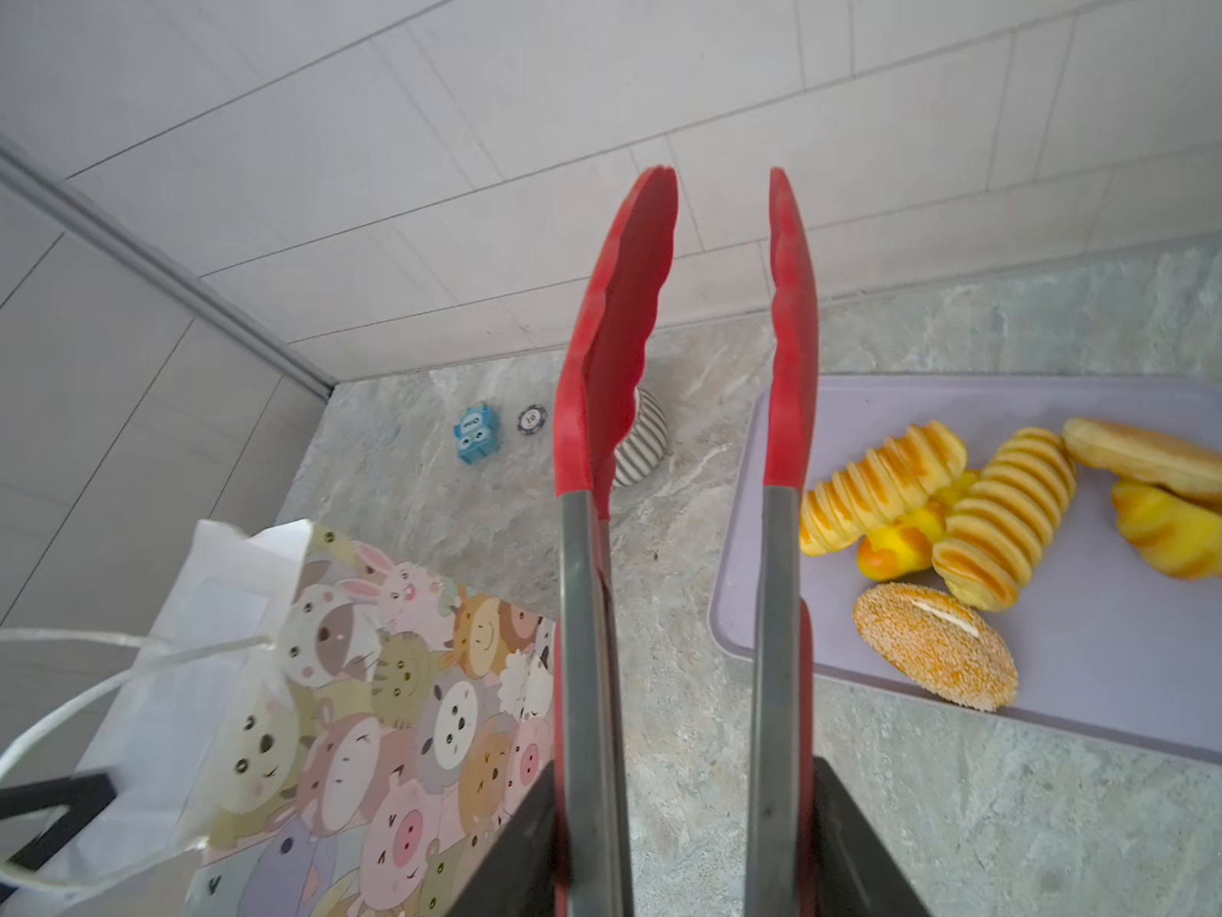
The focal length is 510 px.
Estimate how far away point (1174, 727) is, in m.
0.332
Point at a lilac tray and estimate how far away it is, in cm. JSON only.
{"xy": [1150, 660], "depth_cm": 35.0}
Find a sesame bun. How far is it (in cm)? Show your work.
Location: (936, 641)
Endpoints: (915, 681), (963, 606)
Apparent span = sqrt((963 - 915)**2 + (681 - 606)**2) = 89 px
True span ~ 5.8 cm
Distance = focal length * true span / apparent span = 510 * 5.8 / 89 = 33.2 cm
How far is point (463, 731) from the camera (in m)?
0.350
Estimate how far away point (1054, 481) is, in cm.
36.9
